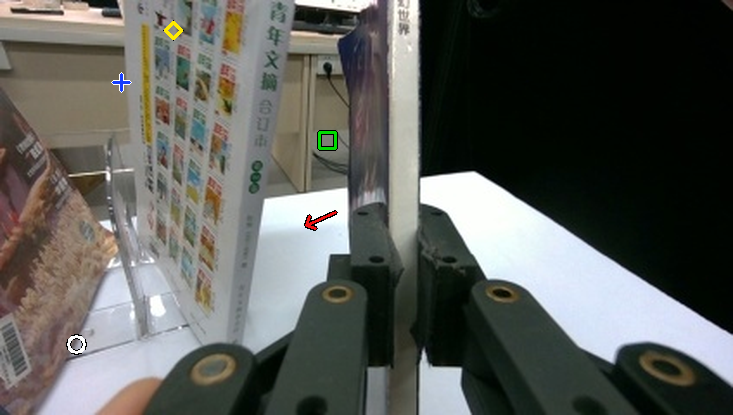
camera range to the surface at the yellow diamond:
260 millimeters.
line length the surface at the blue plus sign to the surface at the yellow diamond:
1311 millimeters.
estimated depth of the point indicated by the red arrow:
459 millimeters.
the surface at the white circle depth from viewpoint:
279 millimeters.
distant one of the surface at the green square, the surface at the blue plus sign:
The surface at the green square.
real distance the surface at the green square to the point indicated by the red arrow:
2151 millimeters.
